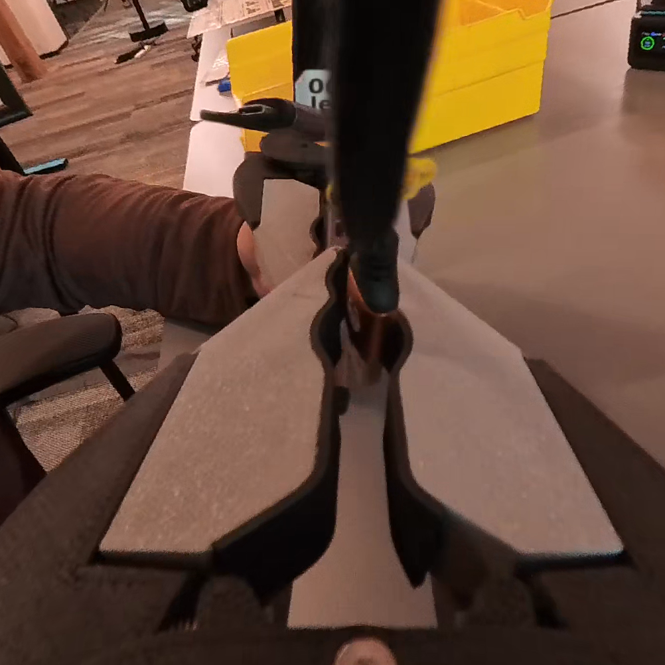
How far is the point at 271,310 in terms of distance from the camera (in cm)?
10.8

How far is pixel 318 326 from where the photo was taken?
0.342 feet

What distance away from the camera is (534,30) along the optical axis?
0.437 metres

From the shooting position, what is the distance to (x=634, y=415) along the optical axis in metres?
0.257

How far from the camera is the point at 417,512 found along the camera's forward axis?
0.071 meters

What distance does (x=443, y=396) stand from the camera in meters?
0.086

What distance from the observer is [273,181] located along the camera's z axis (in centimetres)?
23.9

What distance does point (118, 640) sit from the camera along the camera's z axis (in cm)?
5.9

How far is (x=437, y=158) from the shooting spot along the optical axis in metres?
0.491
